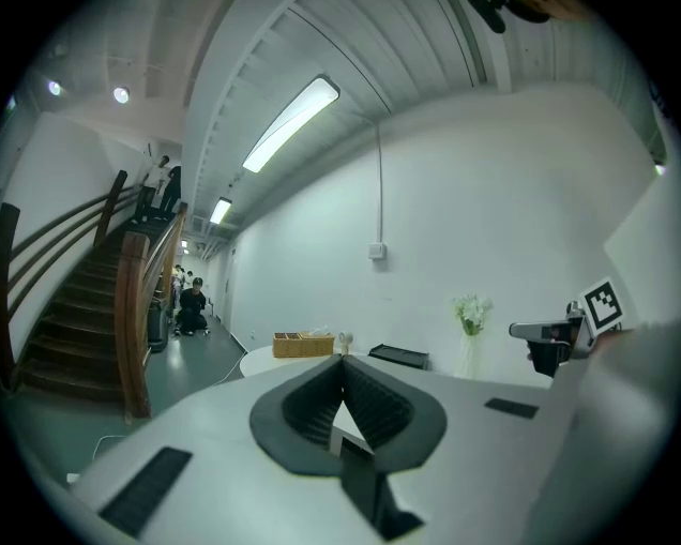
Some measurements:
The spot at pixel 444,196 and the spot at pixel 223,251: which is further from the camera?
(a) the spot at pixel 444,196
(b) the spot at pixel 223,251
(b) the spot at pixel 223,251
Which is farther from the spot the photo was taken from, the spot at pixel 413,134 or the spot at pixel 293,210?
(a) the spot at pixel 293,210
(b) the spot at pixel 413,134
(a) the spot at pixel 293,210
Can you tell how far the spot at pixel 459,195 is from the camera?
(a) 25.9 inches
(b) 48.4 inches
(a) 25.9 inches
